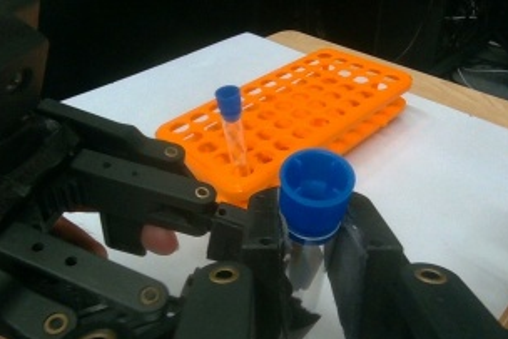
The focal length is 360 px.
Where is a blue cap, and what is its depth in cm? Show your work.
Position in the image: (316, 171)
Edges: (317, 149), (317, 242)
Span in pixels = 242 − 149 = 93 px
Real span ≈ 1.9 cm
Depth = focal length × real span / span in pixels = 360 × 1.9 / 93 = 7.4 cm
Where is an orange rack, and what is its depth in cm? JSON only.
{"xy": [321, 104], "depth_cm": 34.8}
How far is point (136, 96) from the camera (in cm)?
48.2
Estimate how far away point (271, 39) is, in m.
0.636
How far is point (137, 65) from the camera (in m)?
1.165
